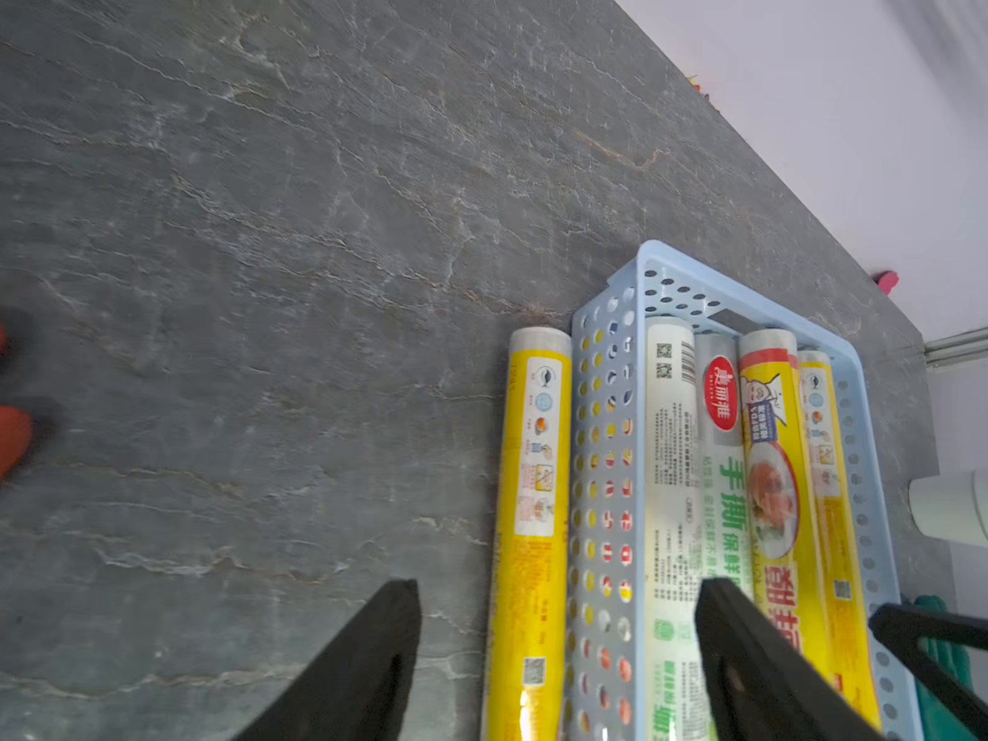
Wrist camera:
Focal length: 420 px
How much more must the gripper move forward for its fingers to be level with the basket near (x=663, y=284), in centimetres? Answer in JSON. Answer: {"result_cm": 20.0}
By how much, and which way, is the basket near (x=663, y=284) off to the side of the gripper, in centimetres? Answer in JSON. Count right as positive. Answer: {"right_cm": 7.4}
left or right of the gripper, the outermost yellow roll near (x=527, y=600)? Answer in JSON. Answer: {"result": "left"}
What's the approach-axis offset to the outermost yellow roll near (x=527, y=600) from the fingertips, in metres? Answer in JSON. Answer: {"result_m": 0.069}
